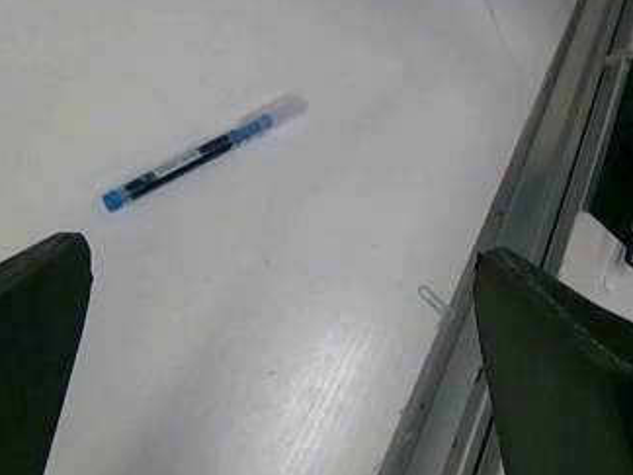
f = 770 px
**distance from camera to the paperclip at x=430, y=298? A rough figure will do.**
46 centimeters

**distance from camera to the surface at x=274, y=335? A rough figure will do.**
40 centimeters

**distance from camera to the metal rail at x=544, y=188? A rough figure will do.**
56 centimeters

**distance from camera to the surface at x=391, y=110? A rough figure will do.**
50 centimeters

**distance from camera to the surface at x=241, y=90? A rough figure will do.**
44 centimeters

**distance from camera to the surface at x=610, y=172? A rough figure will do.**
59 centimeters

